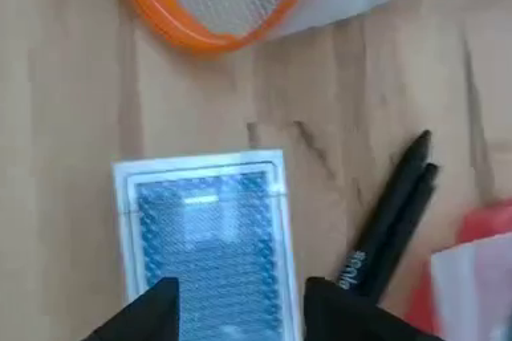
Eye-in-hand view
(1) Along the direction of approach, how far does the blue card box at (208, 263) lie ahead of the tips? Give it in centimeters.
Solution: 5.4 cm
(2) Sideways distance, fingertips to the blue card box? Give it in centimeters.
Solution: 0.7 cm left
